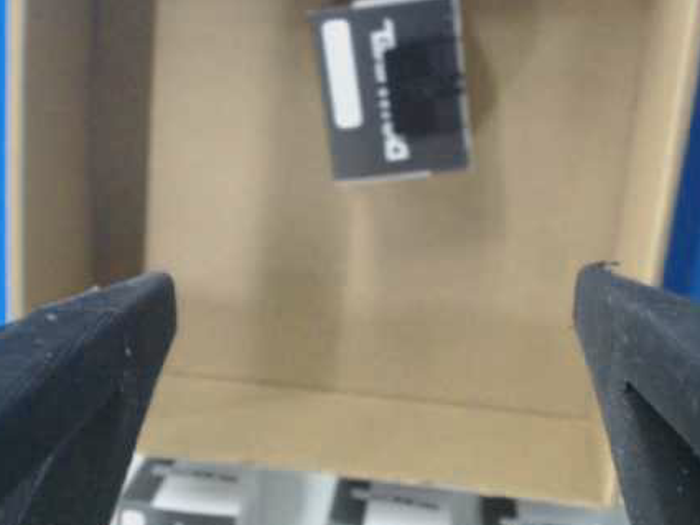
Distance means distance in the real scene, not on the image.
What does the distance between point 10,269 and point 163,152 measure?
0.265ft

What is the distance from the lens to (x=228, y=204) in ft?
1.40

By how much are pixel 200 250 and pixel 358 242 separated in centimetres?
6.3

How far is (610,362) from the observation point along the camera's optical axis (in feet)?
0.49

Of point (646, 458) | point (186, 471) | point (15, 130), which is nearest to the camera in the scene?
point (646, 458)

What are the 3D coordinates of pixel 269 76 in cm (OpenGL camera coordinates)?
(-3.0, 7.0, -40.9)

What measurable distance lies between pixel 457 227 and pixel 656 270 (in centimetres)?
8.9

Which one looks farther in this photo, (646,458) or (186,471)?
(186,471)

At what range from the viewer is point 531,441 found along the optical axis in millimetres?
420

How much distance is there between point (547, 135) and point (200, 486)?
0.19 meters

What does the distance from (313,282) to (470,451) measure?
0.294 feet

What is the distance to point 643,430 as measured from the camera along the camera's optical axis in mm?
140

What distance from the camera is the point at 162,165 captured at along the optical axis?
1.392ft

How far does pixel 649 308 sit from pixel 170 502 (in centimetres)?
31.0

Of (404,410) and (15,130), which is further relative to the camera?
(404,410)

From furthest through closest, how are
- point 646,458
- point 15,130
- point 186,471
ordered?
point 186,471
point 15,130
point 646,458

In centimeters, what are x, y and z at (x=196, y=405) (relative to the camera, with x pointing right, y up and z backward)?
(-6.0, -5.6, -42.9)

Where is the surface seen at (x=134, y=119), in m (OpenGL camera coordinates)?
(-0.083, 0.055, -0.420)

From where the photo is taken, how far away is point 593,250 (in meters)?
0.42

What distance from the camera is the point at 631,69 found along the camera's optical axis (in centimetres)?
39.6

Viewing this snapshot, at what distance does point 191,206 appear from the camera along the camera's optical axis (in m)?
0.43

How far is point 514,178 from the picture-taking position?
1.349 feet

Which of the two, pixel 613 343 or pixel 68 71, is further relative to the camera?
pixel 68 71
